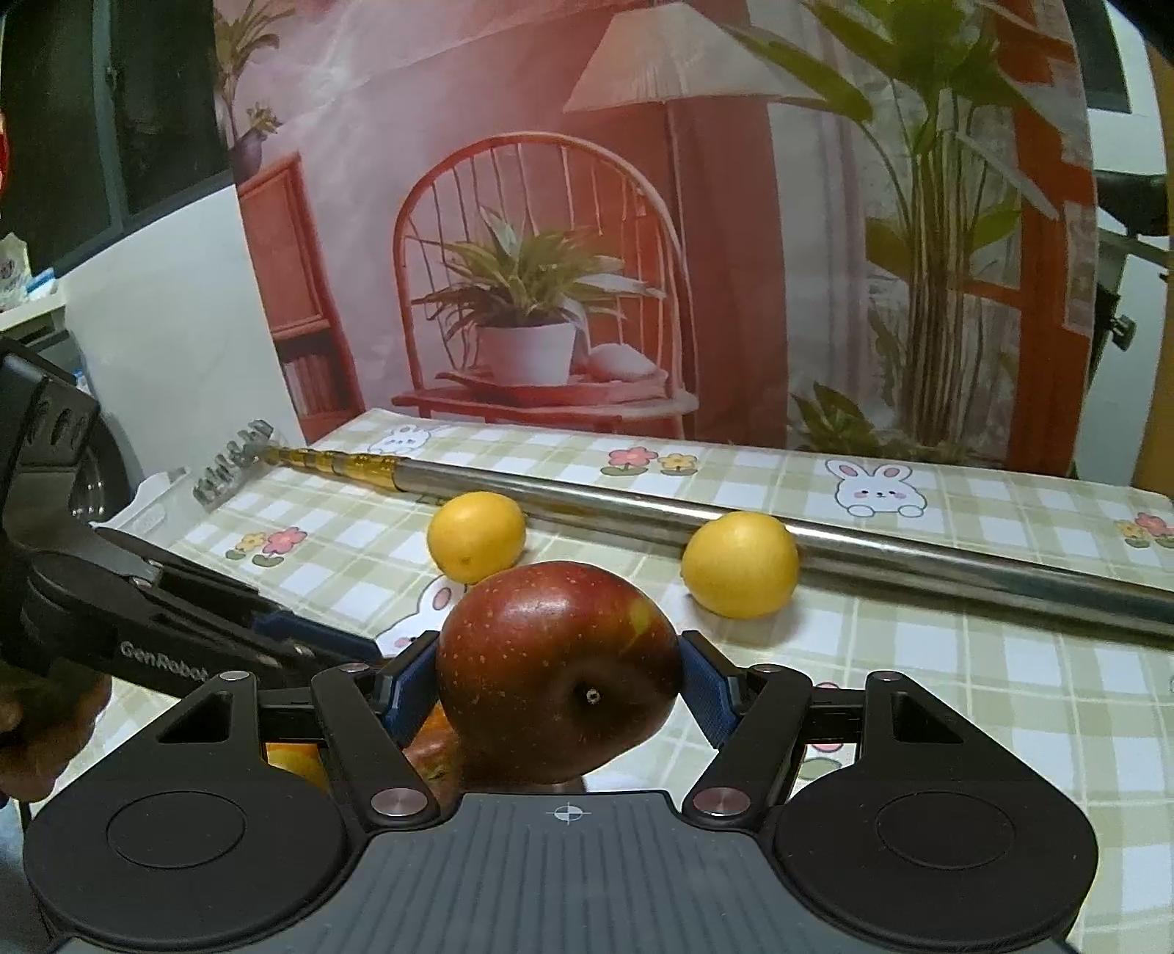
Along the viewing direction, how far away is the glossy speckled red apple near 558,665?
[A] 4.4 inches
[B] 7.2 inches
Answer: A
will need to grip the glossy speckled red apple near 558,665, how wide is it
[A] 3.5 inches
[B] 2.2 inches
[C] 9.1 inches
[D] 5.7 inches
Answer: B
